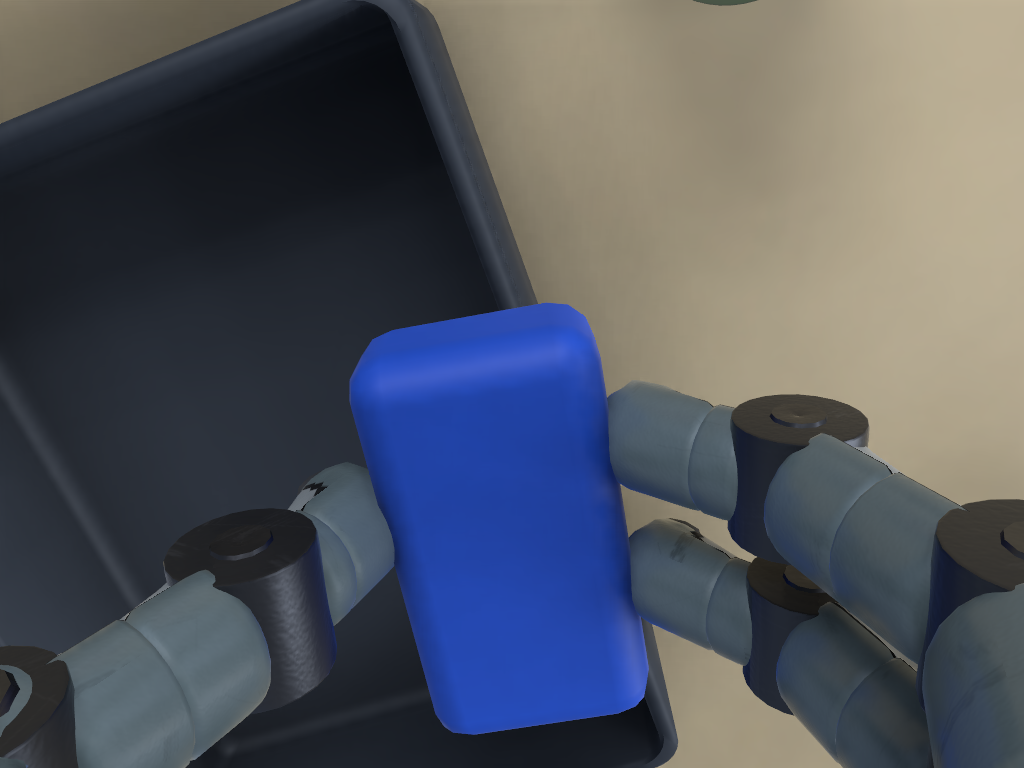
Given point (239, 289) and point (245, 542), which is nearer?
point (245, 542)

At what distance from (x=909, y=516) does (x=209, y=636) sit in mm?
73

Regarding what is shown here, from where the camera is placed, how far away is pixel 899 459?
0.223 m

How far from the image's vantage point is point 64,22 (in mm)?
189

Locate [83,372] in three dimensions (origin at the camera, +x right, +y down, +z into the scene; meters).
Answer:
(-0.109, -0.003, 0.213)

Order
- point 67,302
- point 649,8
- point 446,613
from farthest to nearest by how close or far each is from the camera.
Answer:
1. point 67,302
2. point 649,8
3. point 446,613

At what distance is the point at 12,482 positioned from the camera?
0.678 ft

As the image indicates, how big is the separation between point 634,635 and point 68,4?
0.181 m

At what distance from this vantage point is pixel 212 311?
207 millimetres

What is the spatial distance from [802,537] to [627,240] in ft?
0.408

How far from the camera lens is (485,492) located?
114 mm

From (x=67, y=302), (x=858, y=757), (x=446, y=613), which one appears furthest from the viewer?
(x=67, y=302)

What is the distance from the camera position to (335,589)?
10.8 cm

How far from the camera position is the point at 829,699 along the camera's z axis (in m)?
0.096

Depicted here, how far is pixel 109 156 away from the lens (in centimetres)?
19.4

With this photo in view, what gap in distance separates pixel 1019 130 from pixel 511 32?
11.9cm

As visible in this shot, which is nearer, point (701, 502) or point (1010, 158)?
point (701, 502)

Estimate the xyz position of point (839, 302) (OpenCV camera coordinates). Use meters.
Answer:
(0.082, -0.020, 0.208)

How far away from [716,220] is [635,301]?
0.027m

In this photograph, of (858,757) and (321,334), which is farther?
(321,334)

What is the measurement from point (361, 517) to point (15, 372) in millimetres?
146

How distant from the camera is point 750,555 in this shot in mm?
234

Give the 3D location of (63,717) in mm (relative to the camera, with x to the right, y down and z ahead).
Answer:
(-41, 31, 77)
